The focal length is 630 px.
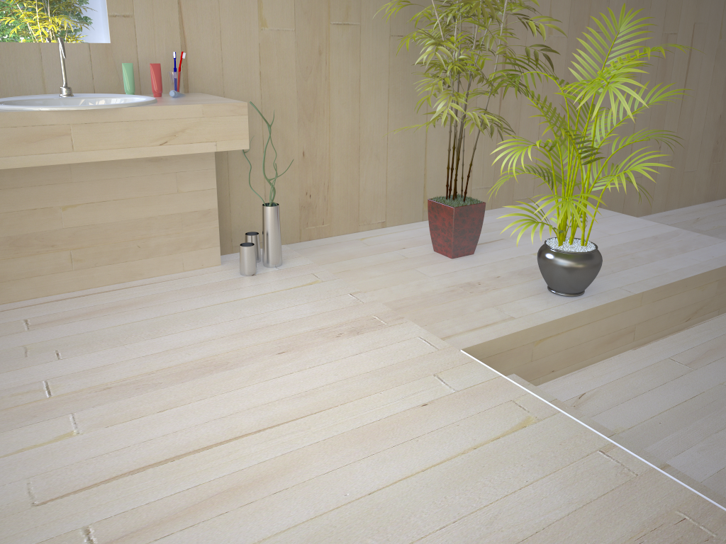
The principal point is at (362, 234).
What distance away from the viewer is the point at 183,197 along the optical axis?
8.96 ft

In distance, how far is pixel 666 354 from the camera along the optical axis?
2678 mm

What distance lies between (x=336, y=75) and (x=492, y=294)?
53.1 inches

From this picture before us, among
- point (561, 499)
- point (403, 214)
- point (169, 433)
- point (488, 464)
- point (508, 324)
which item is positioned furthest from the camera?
point (403, 214)

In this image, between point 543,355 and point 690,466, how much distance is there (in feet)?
1.99

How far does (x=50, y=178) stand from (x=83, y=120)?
1.58ft

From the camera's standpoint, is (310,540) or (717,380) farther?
(717,380)

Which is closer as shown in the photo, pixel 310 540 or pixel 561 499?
pixel 310 540

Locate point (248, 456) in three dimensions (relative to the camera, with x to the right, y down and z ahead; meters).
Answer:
(-0.29, 0.56, 1.57)

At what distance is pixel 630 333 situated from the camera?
268 cm

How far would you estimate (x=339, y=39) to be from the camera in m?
3.10

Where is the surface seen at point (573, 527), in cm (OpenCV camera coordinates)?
(45, 63, 135)

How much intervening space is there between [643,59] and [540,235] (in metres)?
2.66

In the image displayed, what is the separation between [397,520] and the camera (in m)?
1.36

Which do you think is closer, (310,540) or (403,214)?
(310,540)

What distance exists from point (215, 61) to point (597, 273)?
1.87 metres

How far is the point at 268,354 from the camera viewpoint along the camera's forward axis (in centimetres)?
208

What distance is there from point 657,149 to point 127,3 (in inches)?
153

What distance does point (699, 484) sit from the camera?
1.74 meters

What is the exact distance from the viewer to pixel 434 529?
1337 mm

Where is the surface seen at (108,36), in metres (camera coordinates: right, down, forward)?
(-1.03, -0.80, 2.54)

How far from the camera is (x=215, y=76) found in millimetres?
2812

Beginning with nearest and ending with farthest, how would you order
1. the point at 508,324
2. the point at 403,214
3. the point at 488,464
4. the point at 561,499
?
the point at 561,499 → the point at 488,464 → the point at 508,324 → the point at 403,214
